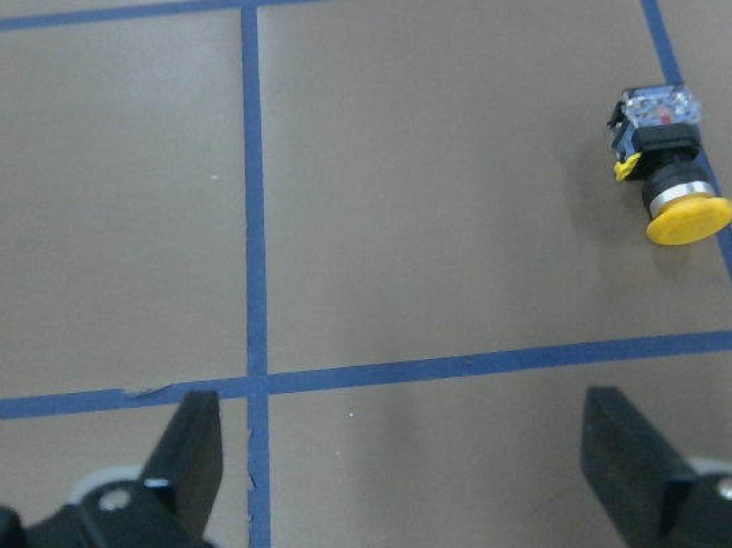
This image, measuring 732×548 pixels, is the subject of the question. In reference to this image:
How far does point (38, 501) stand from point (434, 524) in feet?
0.57

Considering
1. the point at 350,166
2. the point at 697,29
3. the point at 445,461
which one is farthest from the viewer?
the point at 697,29

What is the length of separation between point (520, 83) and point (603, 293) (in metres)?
0.13

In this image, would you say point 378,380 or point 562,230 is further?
point 562,230

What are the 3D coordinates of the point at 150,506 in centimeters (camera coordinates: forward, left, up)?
(10.1, 3.4, -3.7)

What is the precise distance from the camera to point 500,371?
0.985 feet

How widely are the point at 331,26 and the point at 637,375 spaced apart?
0.26 meters

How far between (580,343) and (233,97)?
22.8 centimetres

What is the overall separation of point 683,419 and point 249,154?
0.25 metres

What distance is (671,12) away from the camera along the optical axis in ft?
1.24

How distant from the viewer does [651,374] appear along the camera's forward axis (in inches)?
11.79

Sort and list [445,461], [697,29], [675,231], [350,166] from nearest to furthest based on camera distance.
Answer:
[445,461]
[675,231]
[350,166]
[697,29]

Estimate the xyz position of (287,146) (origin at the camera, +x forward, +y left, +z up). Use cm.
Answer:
(34.7, 4.3, 7.0)

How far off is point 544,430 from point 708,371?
0.08m

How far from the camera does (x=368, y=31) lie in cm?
37.4

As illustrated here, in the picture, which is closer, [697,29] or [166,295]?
[166,295]

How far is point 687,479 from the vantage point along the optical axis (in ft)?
0.36

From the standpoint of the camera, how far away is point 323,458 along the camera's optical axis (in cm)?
28.8

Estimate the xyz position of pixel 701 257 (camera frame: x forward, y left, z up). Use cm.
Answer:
(32.1, -16.8, 0.8)

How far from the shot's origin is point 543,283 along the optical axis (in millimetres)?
316

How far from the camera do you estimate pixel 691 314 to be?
31.0 centimetres

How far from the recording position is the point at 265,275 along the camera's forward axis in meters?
0.32

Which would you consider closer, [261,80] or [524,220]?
[524,220]
